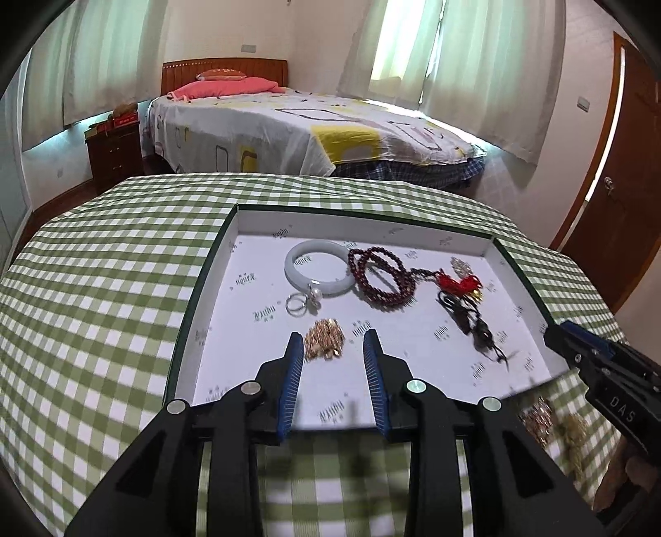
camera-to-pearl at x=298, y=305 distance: 8 in
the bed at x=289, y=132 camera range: 19 in
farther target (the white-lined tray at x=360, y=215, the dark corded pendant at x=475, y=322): The white-lined tray
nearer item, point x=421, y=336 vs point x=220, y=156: Point x=421, y=336
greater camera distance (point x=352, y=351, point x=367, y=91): Point x=367, y=91
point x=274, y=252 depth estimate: 10 in
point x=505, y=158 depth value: 49 in
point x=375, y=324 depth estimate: 8 in
